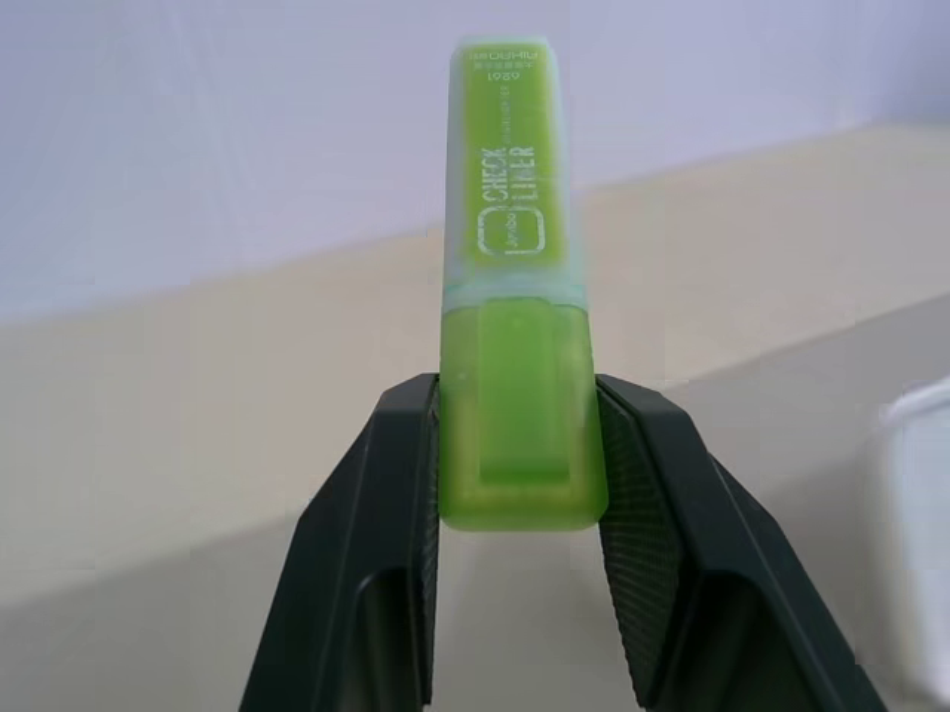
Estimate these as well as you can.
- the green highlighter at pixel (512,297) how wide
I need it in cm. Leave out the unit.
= 2.4
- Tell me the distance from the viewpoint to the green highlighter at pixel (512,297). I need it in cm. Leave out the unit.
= 9.7
